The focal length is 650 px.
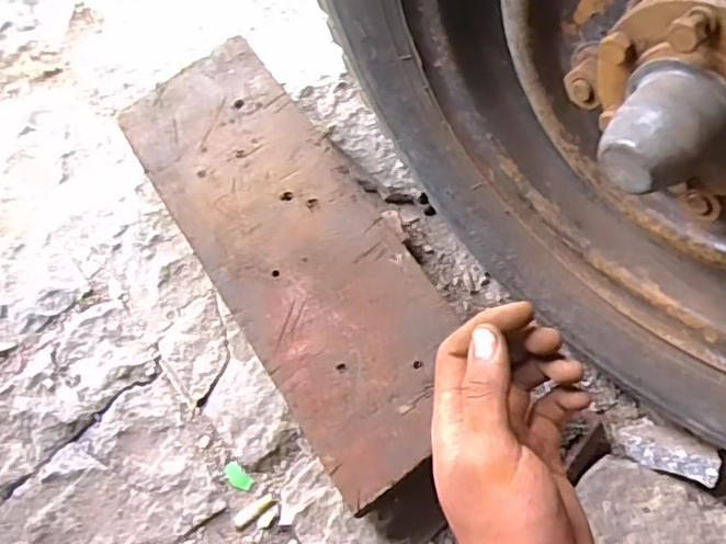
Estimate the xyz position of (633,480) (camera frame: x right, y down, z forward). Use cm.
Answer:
(23.5, 18.2, 56.4)

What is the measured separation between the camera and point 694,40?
0.918ft

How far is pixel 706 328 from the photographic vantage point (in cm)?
46.7

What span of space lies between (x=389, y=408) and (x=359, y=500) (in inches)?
2.82

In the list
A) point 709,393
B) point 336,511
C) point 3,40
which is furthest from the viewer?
point 3,40

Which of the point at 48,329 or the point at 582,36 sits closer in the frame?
the point at 582,36

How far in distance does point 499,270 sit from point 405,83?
190 millimetres

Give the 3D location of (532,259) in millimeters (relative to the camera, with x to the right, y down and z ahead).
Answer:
(146, -11, 558)

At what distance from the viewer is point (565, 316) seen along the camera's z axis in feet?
1.85

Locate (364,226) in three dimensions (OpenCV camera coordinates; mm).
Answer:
(1, -40, 566)

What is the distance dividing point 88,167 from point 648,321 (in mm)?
589

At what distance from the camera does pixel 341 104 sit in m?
0.73

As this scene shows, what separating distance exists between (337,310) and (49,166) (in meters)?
0.40

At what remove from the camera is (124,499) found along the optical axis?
0.57 metres

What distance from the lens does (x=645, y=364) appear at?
51.7 cm

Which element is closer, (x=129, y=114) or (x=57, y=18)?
(x=129, y=114)

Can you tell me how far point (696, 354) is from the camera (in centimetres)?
47.7

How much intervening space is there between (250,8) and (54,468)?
596 millimetres

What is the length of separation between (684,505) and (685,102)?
0.41 meters

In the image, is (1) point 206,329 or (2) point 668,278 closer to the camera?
(2) point 668,278

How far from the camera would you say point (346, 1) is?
49.1 cm

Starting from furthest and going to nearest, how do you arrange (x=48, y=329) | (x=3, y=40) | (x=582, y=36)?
1. (x=3, y=40)
2. (x=48, y=329)
3. (x=582, y=36)

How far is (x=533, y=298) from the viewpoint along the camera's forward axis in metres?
0.58
